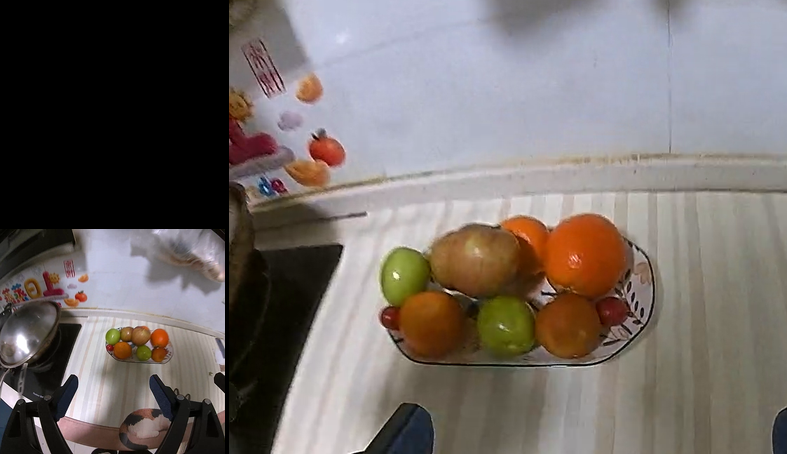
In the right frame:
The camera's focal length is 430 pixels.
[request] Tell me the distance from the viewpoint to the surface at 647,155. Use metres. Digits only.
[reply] 0.48
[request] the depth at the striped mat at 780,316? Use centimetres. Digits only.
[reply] 35
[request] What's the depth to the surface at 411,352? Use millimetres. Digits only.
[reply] 406
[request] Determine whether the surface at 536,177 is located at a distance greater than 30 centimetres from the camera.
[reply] Yes.
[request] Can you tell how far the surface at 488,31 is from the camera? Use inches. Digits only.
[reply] 16
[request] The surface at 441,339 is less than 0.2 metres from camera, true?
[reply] No.
